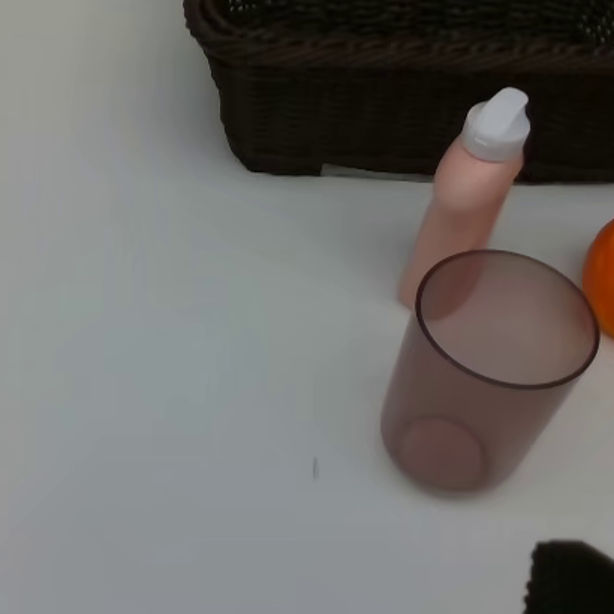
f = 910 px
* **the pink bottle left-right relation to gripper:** right
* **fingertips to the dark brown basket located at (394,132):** 0.410 metres
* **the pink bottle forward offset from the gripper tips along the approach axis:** 0.300 metres
